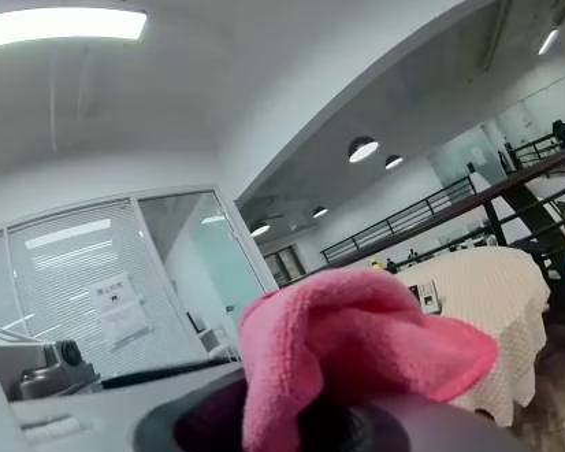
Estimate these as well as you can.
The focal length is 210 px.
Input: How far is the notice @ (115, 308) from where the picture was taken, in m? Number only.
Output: 1.33
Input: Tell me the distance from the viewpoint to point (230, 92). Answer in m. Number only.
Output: 2.68
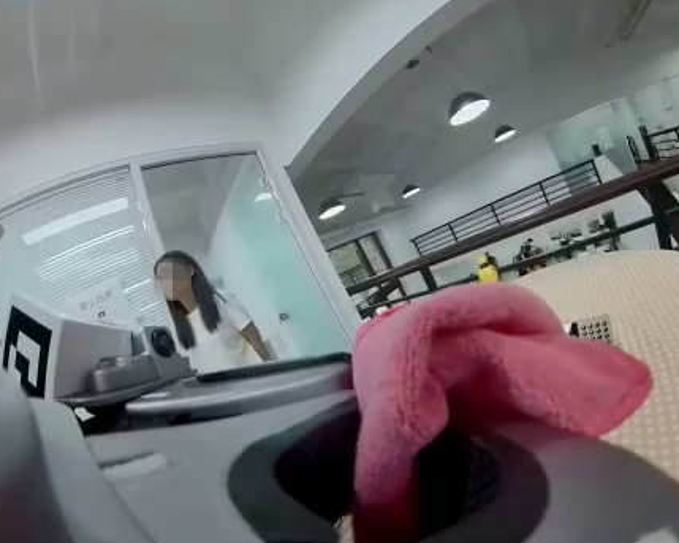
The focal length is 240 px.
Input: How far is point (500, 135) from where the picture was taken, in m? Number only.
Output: 4.58
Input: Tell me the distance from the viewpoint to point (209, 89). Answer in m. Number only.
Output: 1.94
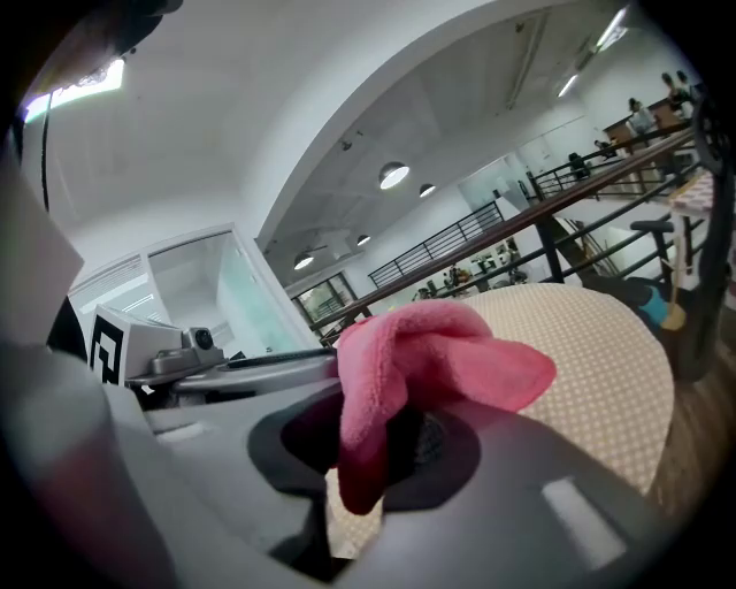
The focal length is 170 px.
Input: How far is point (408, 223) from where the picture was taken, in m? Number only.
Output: 6.91
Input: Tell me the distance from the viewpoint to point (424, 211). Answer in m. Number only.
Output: 6.44
